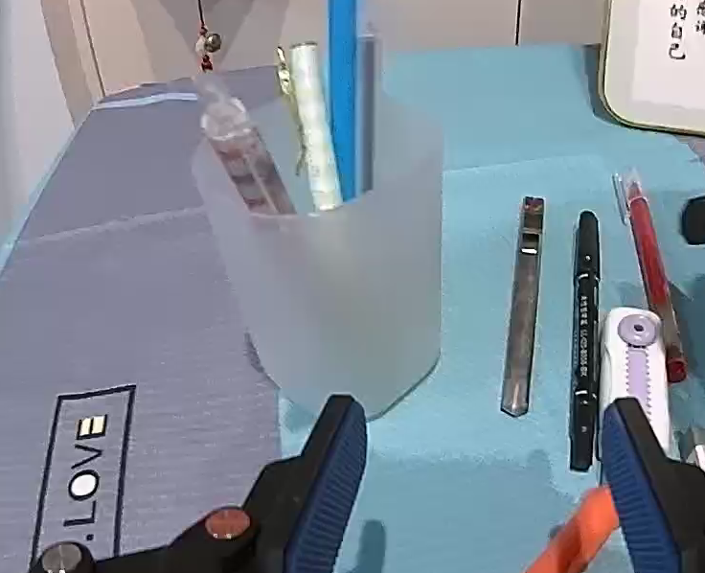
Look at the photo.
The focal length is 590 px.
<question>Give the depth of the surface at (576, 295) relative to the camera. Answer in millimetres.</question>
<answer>~237mm.</answer>
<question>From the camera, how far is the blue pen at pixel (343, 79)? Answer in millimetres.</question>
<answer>~186mm.</answer>
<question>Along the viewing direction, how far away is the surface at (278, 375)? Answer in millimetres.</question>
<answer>~212mm.</answer>
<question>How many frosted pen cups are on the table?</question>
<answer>Just one</answer>
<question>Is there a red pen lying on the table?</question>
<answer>Yes, a red pen is lying on the right side of the table.</answer>
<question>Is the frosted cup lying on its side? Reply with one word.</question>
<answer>No</answer>
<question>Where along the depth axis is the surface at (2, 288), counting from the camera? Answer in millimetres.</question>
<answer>~286mm.</answer>
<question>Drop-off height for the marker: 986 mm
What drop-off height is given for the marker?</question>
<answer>The drop-off height given for the marker is 986 mm.</answer>
